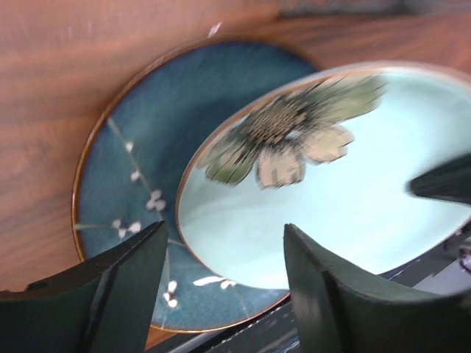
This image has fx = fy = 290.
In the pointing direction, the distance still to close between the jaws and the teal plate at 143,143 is 45 mm.
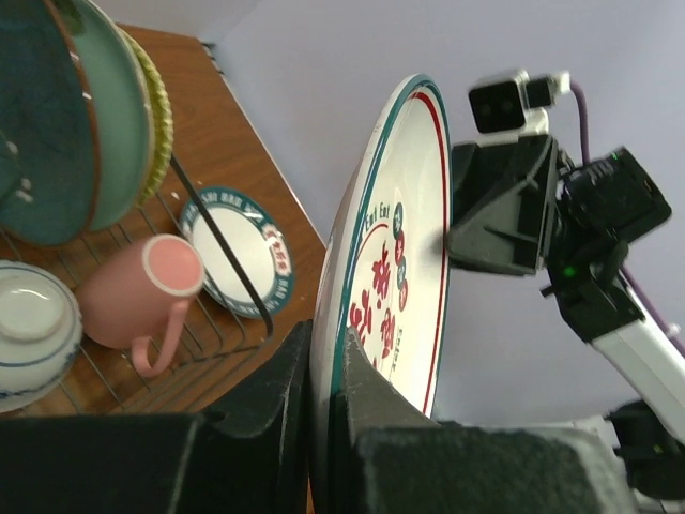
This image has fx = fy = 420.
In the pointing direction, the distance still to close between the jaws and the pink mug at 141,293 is 124 mm.
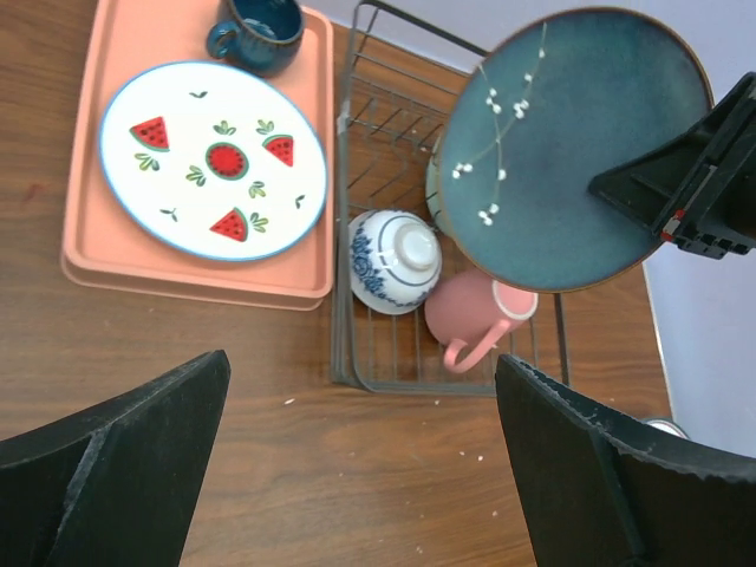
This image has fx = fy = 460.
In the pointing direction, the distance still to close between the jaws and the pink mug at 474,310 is 218 mm.
